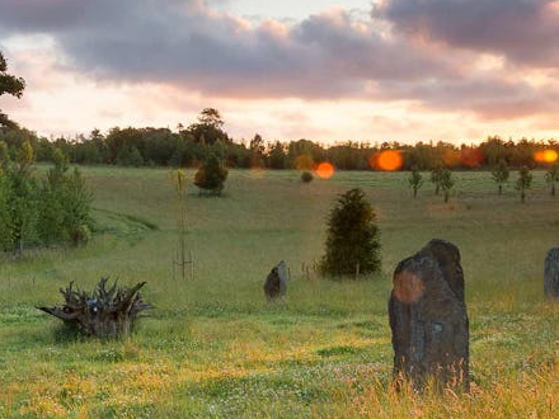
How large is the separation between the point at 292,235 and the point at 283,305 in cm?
3771

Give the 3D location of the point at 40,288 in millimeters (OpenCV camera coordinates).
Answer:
(-7617, 2501, 24450)

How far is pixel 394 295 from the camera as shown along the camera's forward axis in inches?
396

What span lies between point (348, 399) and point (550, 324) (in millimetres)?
9415

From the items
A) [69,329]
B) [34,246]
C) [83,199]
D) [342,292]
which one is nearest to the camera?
[69,329]

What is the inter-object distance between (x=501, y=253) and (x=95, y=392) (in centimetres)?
3665

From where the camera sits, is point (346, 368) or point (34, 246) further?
point (34, 246)

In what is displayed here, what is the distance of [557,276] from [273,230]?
135 ft

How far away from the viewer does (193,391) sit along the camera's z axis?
33.5 feet

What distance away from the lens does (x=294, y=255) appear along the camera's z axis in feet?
149

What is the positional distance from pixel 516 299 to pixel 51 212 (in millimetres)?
30231

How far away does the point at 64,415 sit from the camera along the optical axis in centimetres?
872

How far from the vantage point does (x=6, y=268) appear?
32.9 meters

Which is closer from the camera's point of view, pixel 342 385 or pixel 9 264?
pixel 342 385

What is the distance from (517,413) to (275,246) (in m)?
43.5

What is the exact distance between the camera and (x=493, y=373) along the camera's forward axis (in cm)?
1058

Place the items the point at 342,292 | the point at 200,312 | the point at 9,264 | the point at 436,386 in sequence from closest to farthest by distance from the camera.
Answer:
the point at 436,386, the point at 200,312, the point at 342,292, the point at 9,264

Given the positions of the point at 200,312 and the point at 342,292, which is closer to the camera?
the point at 200,312

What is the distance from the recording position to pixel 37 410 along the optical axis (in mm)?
8912

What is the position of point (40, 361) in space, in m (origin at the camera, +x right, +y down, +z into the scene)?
(-4.00, 2.53, 12.75)

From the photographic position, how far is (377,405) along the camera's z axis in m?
7.43

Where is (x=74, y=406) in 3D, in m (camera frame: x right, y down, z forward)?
(-2.49, 2.40, 9.28)

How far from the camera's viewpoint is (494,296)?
22.1 m
